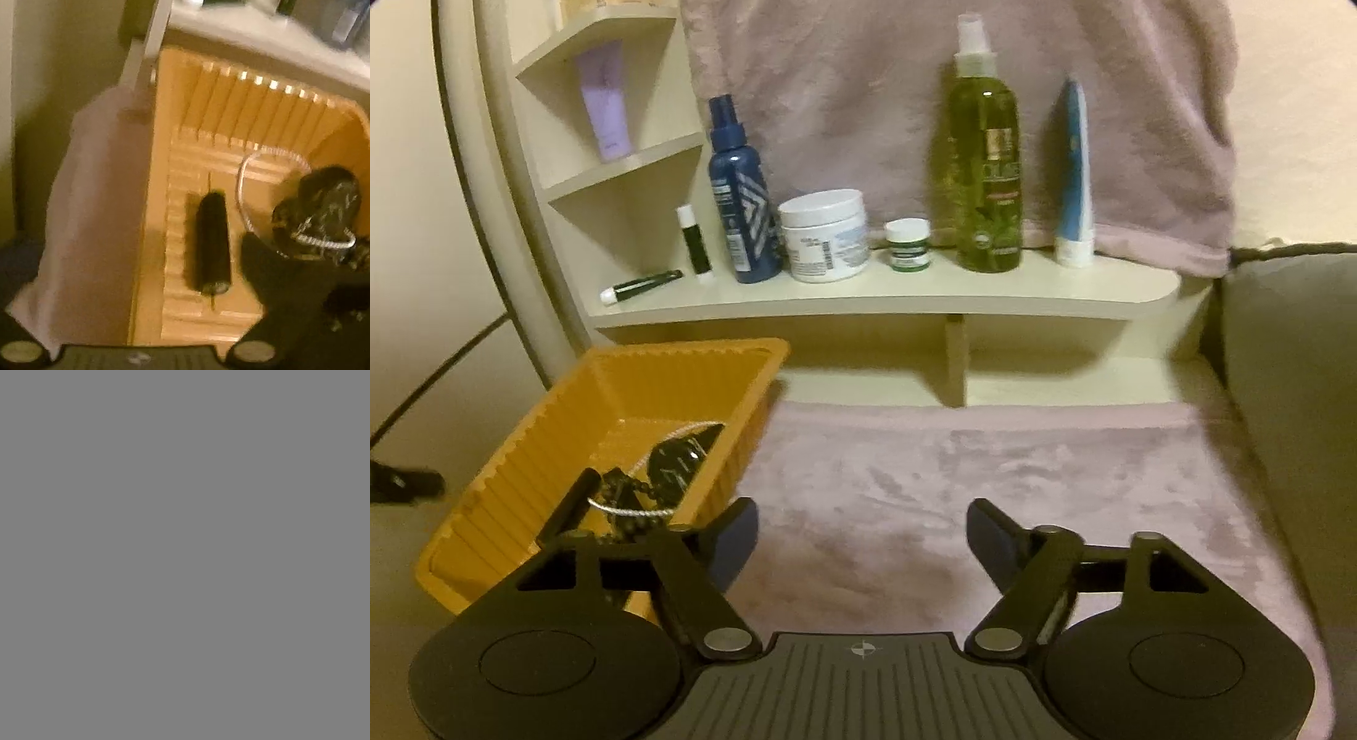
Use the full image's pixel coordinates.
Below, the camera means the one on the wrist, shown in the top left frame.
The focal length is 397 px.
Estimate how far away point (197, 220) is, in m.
0.287
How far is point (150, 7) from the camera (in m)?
0.427
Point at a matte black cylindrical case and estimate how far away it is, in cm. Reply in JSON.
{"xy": [211, 237], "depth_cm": 27.0}
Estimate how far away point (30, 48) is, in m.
0.472
